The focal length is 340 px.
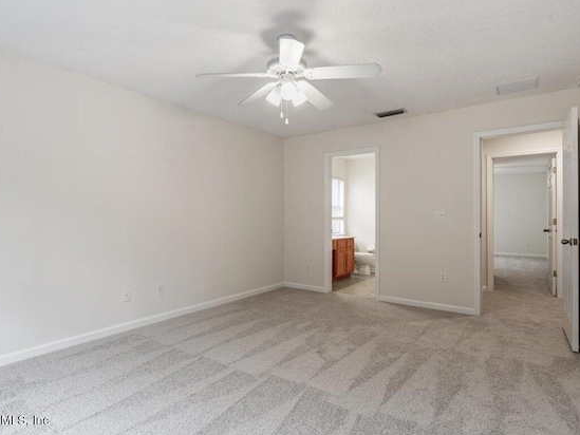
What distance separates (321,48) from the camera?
2.59 metres

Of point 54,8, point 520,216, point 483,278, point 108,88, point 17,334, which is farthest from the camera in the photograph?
point 520,216

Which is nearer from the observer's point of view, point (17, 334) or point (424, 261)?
point (17, 334)

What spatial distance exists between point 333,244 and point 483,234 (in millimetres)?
2218

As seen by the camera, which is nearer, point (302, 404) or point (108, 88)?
point (302, 404)

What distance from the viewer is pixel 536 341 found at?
3.21m

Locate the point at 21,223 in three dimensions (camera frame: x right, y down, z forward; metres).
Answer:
(-2.17, 0.05, 2.63)

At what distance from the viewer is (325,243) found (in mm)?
5241

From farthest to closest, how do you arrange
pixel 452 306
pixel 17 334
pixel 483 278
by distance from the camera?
pixel 483 278, pixel 452 306, pixel 17 334

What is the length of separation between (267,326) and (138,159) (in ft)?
7.23

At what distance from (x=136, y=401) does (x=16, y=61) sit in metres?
2.75

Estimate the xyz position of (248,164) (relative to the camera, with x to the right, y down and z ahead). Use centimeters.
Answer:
(-61, -78, 493)

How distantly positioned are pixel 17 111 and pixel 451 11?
128 inches

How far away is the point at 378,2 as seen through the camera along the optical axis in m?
2.08

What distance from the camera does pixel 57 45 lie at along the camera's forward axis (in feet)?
8.18

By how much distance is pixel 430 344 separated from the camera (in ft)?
10.2

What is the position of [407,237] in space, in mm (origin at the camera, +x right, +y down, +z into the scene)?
(1520, 253, 4549)

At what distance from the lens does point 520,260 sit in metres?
9.08

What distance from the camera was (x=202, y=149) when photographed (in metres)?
4.22

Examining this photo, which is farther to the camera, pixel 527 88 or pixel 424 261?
pixel 424 261

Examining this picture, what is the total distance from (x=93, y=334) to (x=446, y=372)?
9.88ft

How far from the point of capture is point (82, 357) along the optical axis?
2.69m

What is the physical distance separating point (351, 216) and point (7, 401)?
6405 millimetres
